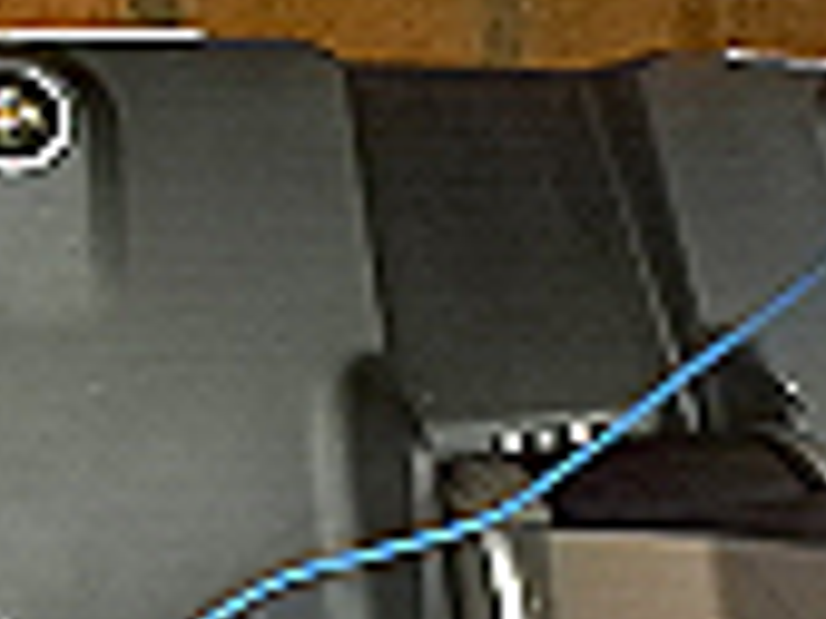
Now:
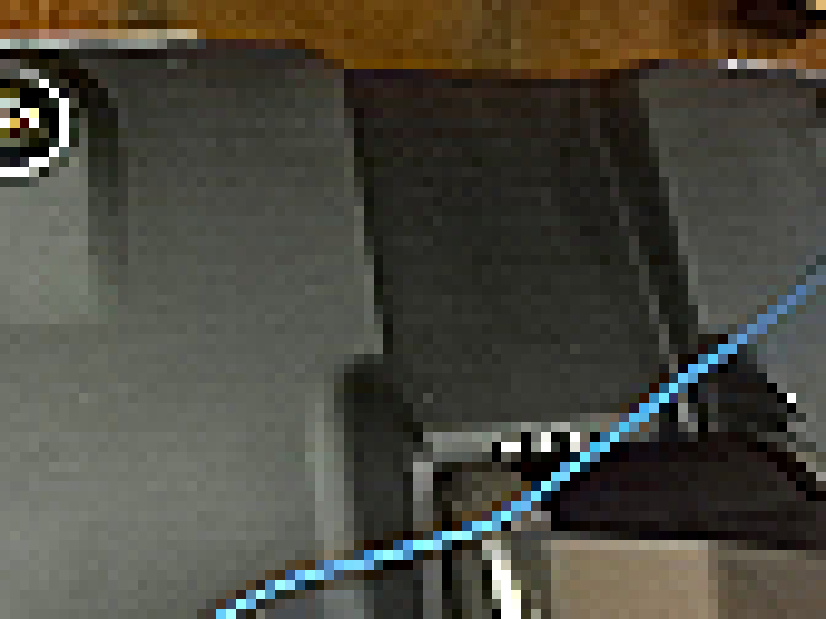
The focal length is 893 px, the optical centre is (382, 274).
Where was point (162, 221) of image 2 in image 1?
[162, 212]
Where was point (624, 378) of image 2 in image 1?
[625, 369]
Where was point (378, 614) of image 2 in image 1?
[378, 610]
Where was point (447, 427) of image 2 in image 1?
[447, 421]
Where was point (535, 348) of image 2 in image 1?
[535, 340]
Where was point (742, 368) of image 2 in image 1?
[745, 358]
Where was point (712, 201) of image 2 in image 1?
[722, 191]
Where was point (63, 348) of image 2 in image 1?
[63, 345]
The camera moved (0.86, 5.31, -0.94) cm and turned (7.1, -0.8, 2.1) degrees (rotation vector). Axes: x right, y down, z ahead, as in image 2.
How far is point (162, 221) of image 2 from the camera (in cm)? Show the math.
Same point in image 1: (162, 212)
Lens distortion: small
Corrected for the turn = (162, 212) rotated by (-7.1, 0.8, -2.1) degrees = (175, 331)
Shift in y = 331 - 221 = 110 px
Pixels from centre = 331 - 274 = 57 px
Depth = (focal length * move down - pixels from centre * move ahead) / shift = (893 * 5.31 - 57 * (-0.94)) / 110 = (4741.83 - (-53.58)) / 110 = 4795.41 / 110 = 43.6 cm
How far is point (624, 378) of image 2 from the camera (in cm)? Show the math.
Same point in image 1: (625, 369)
Lens distortion: small
Corrected for the turn = (625, 369) rotated by (-7.1, 0.8, -2.1) degrees = (649, 474)
Shift in y = 474 - 378 = 96 px
Pixels from centre = 474 - 274 = 200 px
Depth = (focal length * move down - pixels from centre * move ahead) / shift = (893 * 5.31 - 200 * (-0.94)) / 96 = (4741.83 - (-188)) / 96 = 4929.83 / 96 = 51.4 cm
